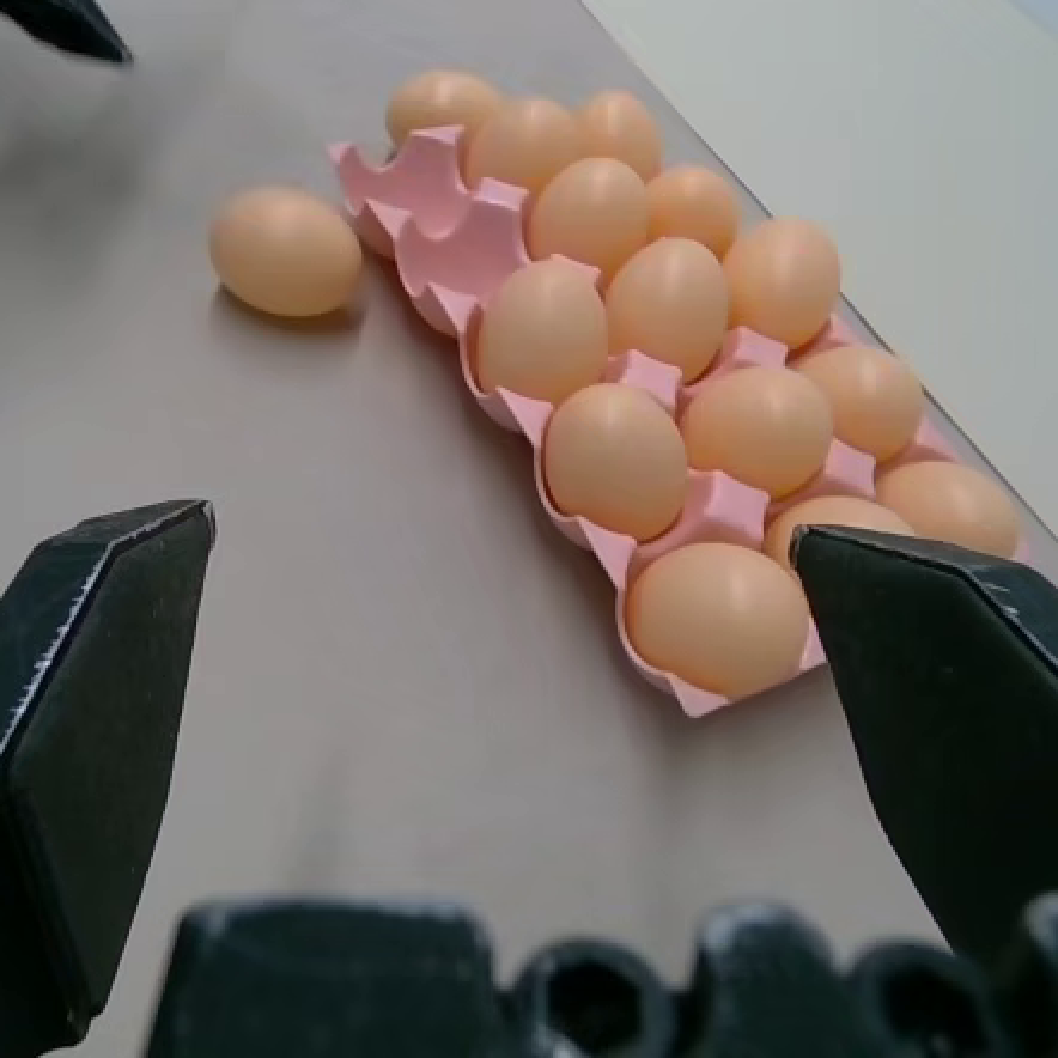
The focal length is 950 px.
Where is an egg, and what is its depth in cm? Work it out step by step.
Location: (611, 453)
Edge pixels: (547, 432), (685, 481)
Size in pixels = √((685 − 547)² + (481 − 432)²) = 146 px
Real size ≈ 3.9 cm
Depth = focal length × real size / size in pixels = 950 × 3.9 / 146 = 25.4 cm
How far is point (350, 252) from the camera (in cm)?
30.5
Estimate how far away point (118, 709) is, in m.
0.072
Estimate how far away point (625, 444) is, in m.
0.250
